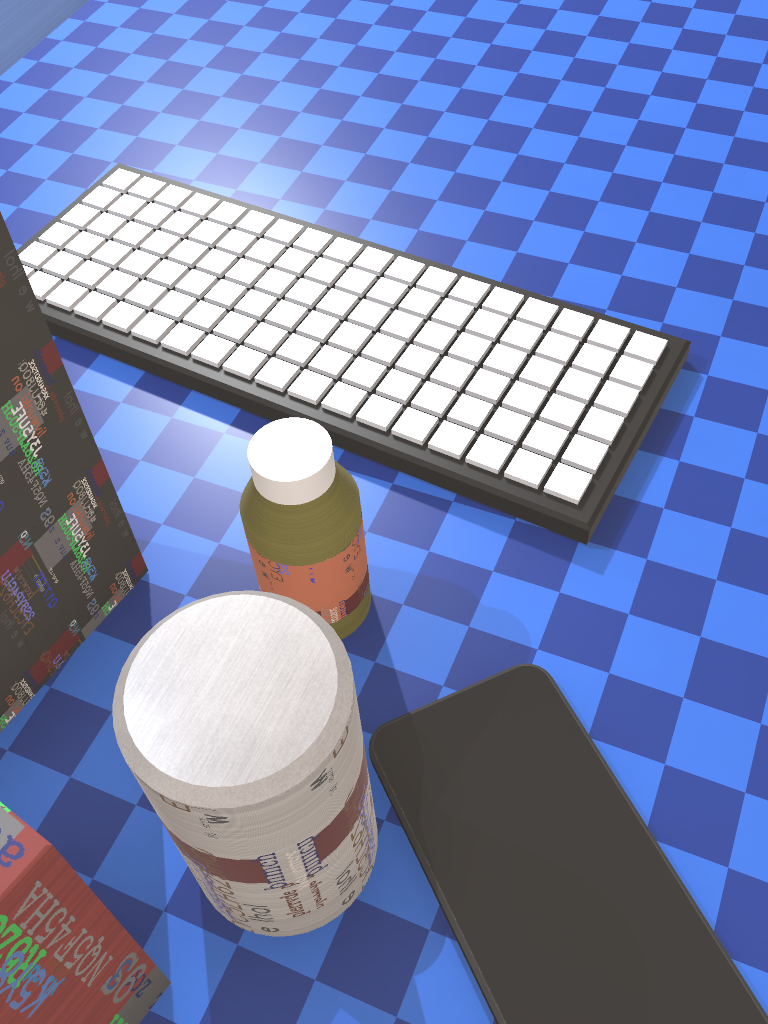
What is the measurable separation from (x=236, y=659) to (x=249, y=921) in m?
0.11

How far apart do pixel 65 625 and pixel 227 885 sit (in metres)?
0.15

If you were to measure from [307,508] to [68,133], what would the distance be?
0.43 meters

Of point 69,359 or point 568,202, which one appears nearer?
point 69,359

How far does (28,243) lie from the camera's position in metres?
0.58

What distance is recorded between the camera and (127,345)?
0.52 m

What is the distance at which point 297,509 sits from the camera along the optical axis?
0.36 metres

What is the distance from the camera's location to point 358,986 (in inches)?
13.52

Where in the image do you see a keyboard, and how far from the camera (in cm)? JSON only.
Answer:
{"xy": [358, 343], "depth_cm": 50.9}

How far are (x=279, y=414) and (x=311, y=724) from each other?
24.8 centimetres

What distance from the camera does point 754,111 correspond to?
0.64 m

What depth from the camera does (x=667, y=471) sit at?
47.1 centimetres

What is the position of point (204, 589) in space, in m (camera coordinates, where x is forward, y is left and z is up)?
(0.445, 0.078, -0.034)

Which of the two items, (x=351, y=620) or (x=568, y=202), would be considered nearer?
(x=351, y=620)

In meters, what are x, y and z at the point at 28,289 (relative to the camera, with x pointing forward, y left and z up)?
(0.325, 0.112, 0.070)

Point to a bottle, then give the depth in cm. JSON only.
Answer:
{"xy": [306, 523], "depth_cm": 36.7}

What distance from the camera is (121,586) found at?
438 millimetres

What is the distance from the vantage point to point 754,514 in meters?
0.45

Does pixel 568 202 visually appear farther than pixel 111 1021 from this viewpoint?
Yes
